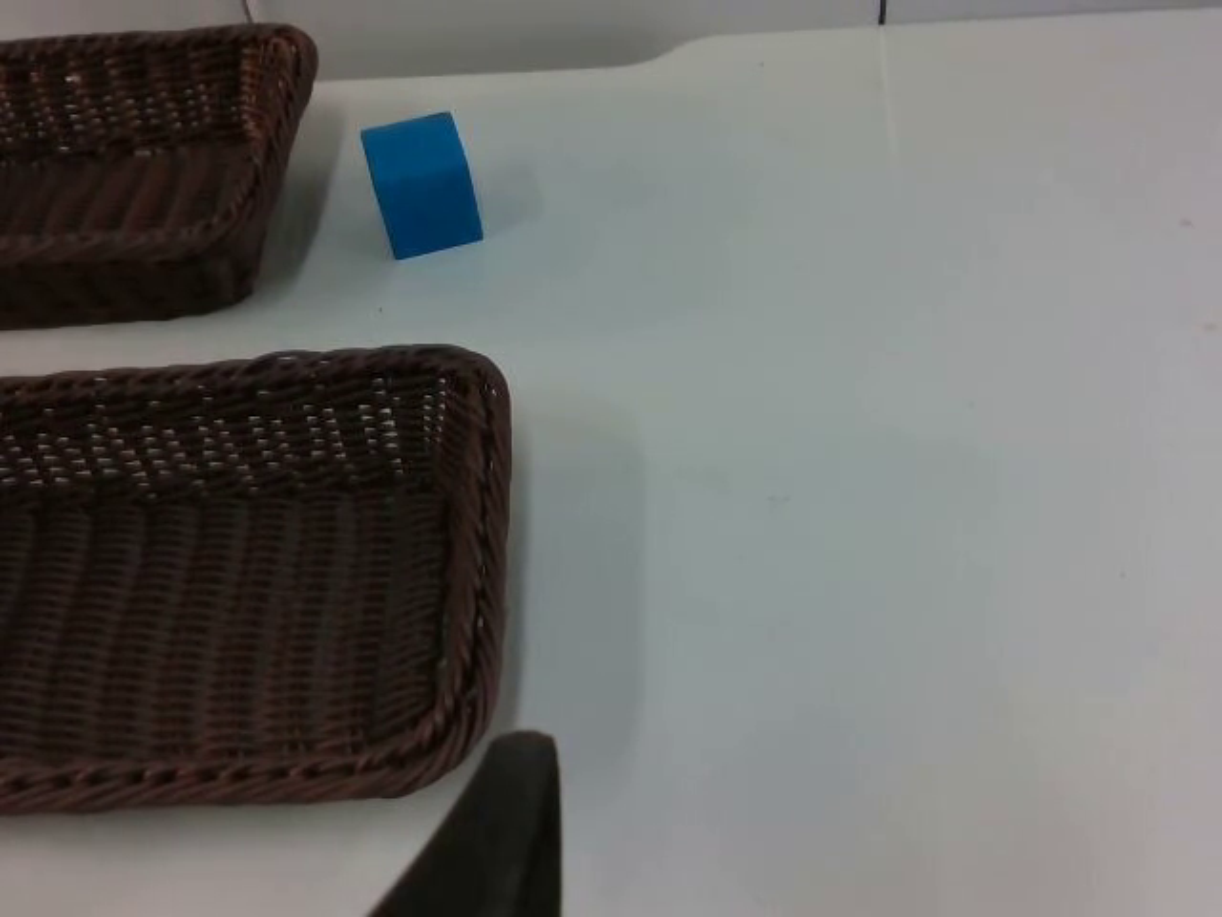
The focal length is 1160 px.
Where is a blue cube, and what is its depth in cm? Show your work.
Pixel: (417, 161)
Edges: (406, 120), (438, 248)
Size in pixels = √((438 − 406)² + (248 − 120)²) = 132 px
True size ≈ 6.6 cm
Distance = focal length × true size ÷ size in pixels = 1160 × 6.6 ÷ 132 = 58.0 cm
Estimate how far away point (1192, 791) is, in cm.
39.6
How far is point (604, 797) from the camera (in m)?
0.41
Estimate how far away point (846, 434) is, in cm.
51.2
